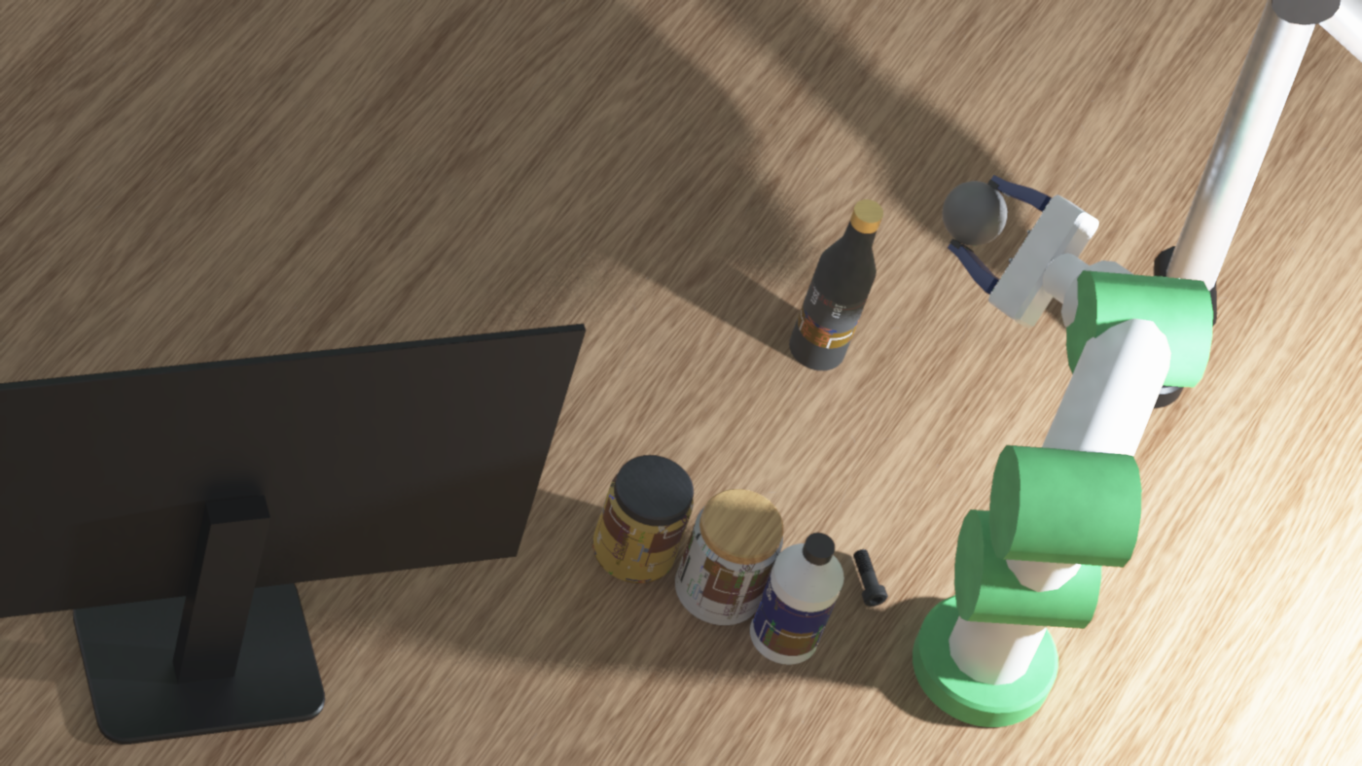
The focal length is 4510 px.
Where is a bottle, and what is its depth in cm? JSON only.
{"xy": [798, 601], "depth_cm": 435.7}
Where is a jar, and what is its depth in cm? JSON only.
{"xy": [730, 557], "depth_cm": 436.3}
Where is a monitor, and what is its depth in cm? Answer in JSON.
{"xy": [260, 506], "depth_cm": 408.7}
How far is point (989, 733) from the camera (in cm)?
444.3
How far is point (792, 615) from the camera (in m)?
4.38
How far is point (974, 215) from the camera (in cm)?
460.6
